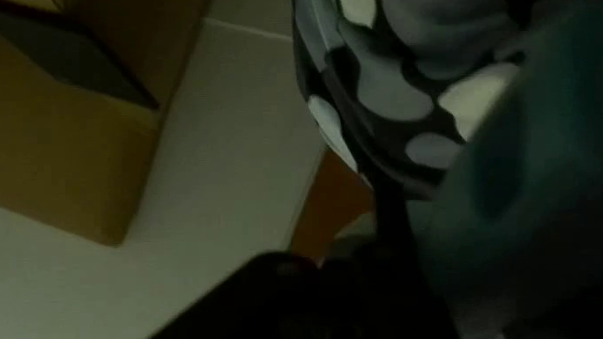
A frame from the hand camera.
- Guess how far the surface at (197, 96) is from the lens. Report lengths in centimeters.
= 177
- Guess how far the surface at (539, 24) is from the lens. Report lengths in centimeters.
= 29
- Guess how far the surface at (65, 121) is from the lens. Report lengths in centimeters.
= 157
